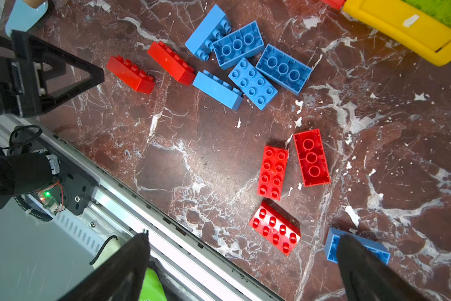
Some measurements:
Which direction, right or left, in the camera's frame, would you tell someone to slide the gripper so it sits level with the red lego at x=308, y=143 side to side?
Answer: Right
If a gradient fades the image to black at its bottom edge, which of the glossy red brick at x=276, y=229 or the blue brick at x=214, y=27 would be dimmed more?
Answer: The glossy red brick
Relative to the red lego at x=308, y=143, is a leftward gripper move in the camera view a move away from or toward it?
Answer: Away from
Rotate this image 180 degrees: would the glossy red brick at x=276, y=229 then appear lower than the red lego at x=308, y=143?
Answer: No
